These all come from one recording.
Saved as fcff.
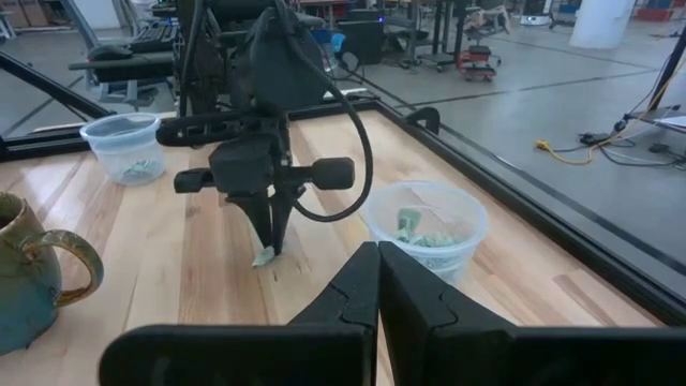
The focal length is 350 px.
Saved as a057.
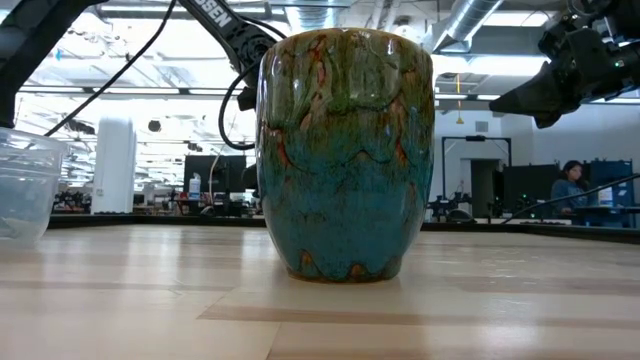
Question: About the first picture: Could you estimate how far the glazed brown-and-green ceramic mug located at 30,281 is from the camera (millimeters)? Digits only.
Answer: 275

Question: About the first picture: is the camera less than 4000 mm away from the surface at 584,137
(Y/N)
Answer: Y.

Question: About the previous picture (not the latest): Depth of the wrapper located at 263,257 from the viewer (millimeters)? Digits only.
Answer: 383

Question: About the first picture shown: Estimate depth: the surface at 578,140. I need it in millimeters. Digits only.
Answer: 2697

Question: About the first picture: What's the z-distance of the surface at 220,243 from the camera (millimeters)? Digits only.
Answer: 407

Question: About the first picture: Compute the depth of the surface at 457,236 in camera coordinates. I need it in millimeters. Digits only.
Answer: 331

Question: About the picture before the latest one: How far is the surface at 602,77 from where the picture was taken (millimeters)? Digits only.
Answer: 4079

